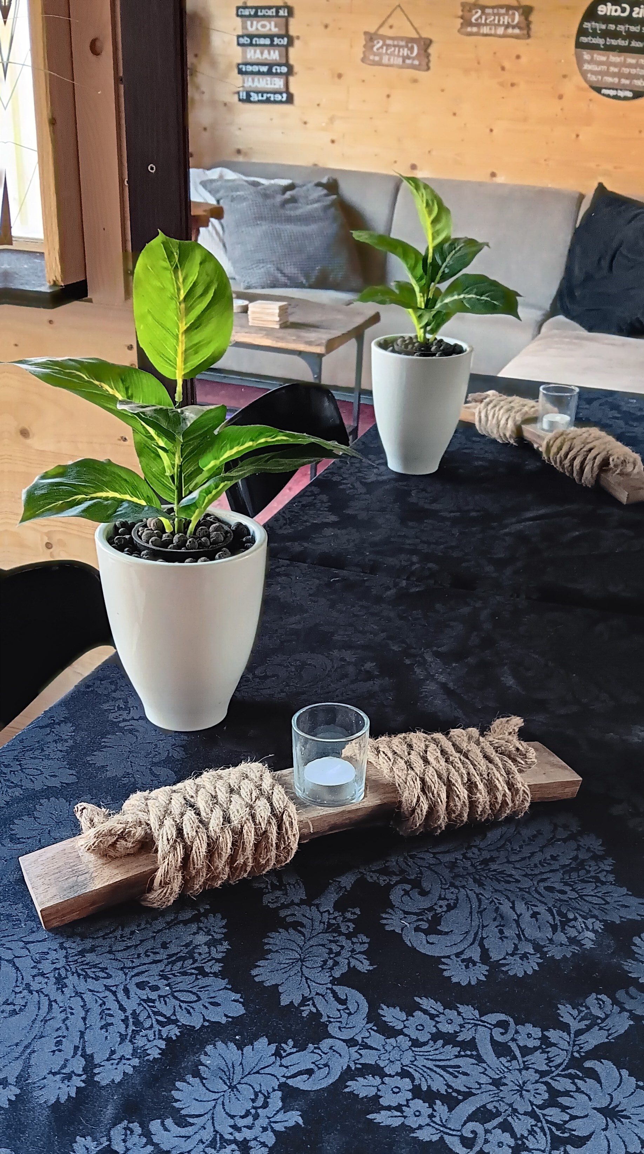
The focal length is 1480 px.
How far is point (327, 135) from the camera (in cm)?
150.4
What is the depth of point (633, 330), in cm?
143.9
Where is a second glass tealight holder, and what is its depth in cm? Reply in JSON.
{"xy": [330, 754], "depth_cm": 103.4}
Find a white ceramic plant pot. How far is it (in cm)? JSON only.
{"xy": [183, 628], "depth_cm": 108.3}
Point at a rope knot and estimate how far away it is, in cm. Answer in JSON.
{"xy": [201, 829], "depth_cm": 98.0}
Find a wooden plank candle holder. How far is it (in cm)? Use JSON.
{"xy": [129, 876], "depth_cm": 95.6}
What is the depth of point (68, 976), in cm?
91.3
